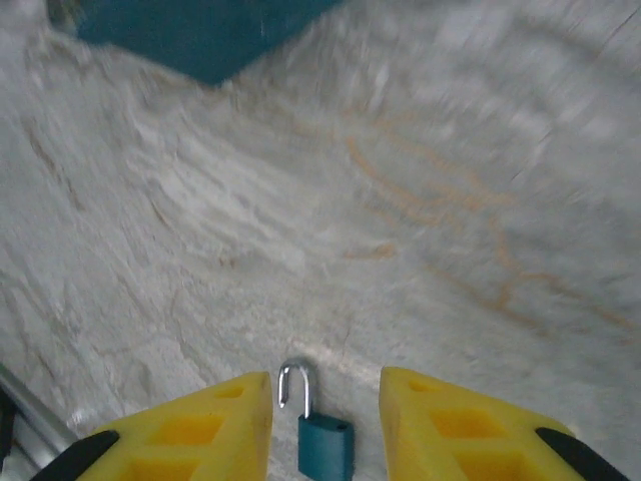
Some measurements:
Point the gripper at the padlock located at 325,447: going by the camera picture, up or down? down
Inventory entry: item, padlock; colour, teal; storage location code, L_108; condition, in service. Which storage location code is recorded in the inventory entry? L_108
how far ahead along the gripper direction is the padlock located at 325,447 approx. 4 cm
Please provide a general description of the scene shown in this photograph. The view looks down on a grey, marble-patterned surface with lighter streaks and some orange-brown veining. Two yellow gripper fingers extend from the bottom edge, with an open teal padlock between them. Part of a flat-sided teal object is visible at the top left, and a metallic edge appears at the lower left.
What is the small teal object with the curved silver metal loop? An open padlock.
